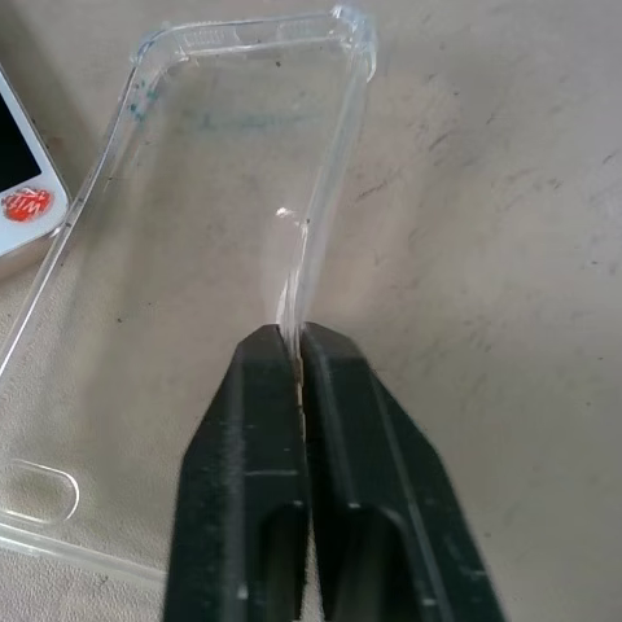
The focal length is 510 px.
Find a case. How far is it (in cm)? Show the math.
Location: (188, 245)
Edges: (64, 225), (296, 339)
Size in pixels = sqrt((296 - 64)**2 + (339 - 225)**2) = 258 px
True size ~ 5.8 cm
Depth = focal length * true size / size in pixels = 510 * 5.8 / 258 = 11.5 cm
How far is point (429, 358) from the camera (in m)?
0.100
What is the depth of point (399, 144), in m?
0.120
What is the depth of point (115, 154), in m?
0.123
